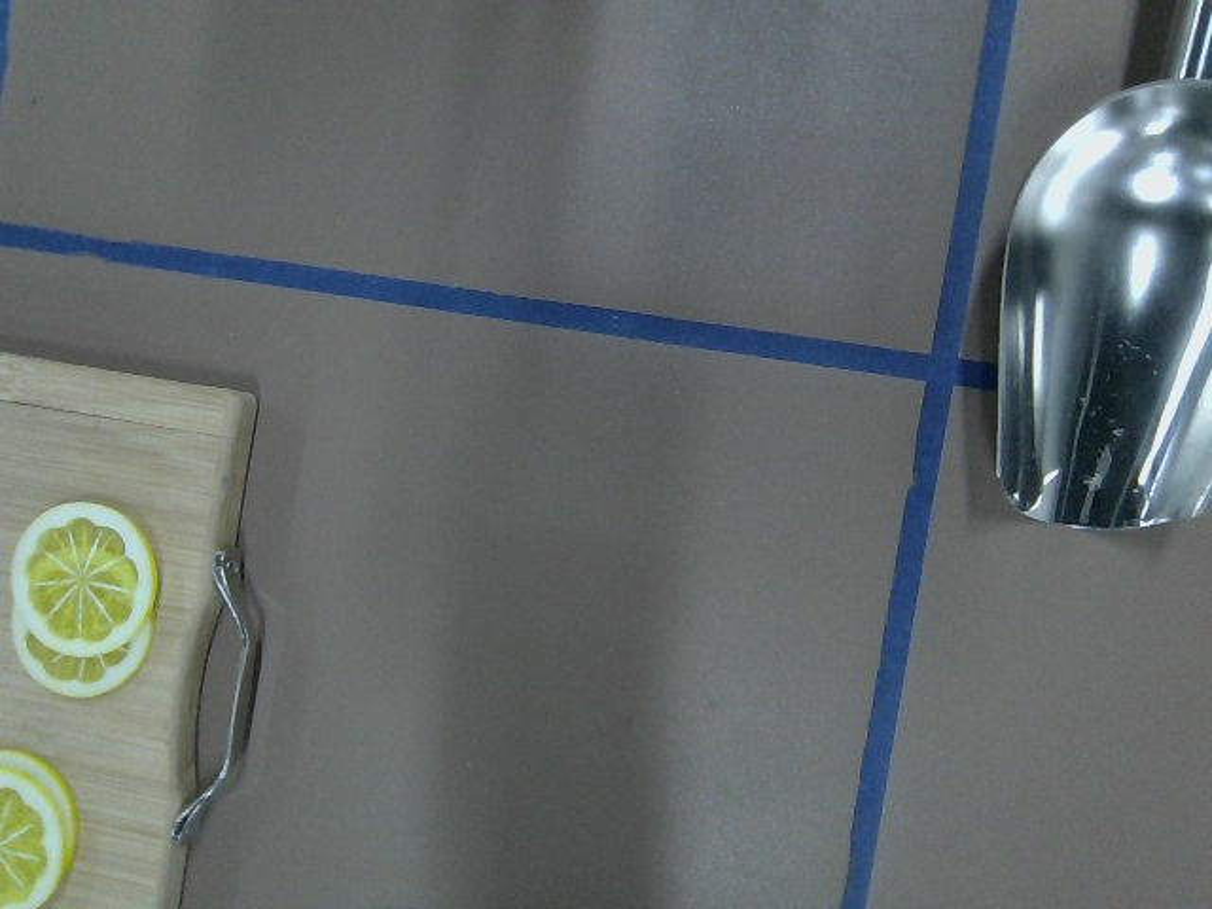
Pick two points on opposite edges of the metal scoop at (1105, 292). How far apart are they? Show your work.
Real span ~ 14.1 cm
Endpoints: (1105, 101), (1105, 527)
Span in the image = 527 - 101 = 426 px
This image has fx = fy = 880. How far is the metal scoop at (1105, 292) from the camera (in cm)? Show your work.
Depth = focal length * real span / span in the image = 880 * 14.1 / 426 = 29.1 cm
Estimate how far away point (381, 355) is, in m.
0.349
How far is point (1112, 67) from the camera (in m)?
0.319
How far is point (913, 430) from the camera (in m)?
0.327
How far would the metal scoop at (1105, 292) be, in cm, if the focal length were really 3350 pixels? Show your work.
Depth = focal length * real span / span in the image = 3350 * 14.1 / 426 = 110.9 cm
